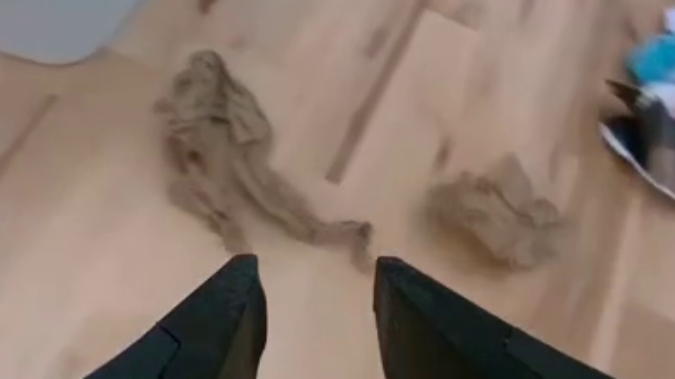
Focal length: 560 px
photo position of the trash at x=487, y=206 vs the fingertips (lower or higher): higher
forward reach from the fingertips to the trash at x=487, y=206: 22.3cm
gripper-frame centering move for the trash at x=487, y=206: right 12.2cm, then down 7.2cm
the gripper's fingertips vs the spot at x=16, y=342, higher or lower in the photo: higher
